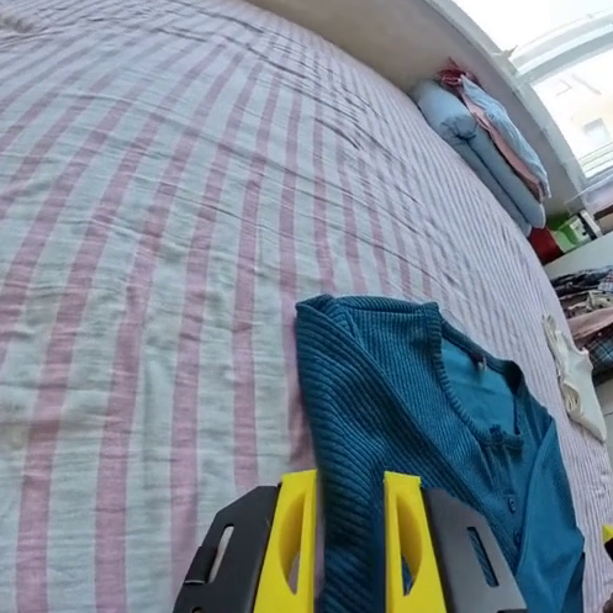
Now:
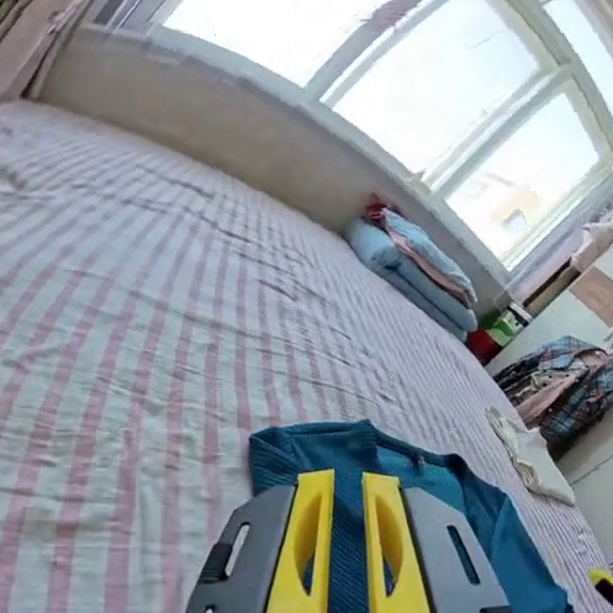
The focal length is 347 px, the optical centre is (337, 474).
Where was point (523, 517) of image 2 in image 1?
[562, 447]
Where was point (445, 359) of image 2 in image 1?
[510, 251]
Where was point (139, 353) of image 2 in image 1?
[157, 185]
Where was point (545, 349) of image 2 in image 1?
[609, 270]
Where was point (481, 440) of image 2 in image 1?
[535, 351]
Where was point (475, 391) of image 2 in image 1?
[535, 295]
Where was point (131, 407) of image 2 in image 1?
[139, 254]
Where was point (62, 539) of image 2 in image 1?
[37, 445]
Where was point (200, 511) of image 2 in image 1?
[225, 400]
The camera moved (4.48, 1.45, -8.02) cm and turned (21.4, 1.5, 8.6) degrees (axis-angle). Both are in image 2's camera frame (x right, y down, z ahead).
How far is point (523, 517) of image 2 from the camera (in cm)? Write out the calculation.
Match in image 1: (562, 447)
Lens distortion: too large to triangulate
Depth ≈ 82.6 cm
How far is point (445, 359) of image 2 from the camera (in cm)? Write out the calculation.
Match in image 1: (510, 251)
Lens distortion: too large to triangulate
Depth ≈ 128.6 cm
